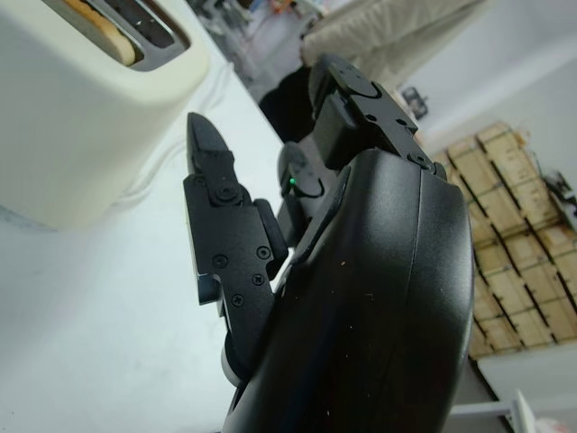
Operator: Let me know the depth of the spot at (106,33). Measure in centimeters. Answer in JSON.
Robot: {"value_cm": 12}
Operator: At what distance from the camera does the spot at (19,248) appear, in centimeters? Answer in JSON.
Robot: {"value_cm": 18}
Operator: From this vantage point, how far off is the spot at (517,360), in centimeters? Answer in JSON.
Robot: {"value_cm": 218}
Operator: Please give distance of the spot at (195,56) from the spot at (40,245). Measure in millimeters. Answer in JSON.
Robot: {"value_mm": 171}
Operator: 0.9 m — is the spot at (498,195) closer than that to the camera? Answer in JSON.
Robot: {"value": false}
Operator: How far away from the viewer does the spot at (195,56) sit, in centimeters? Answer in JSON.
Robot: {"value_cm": 17}
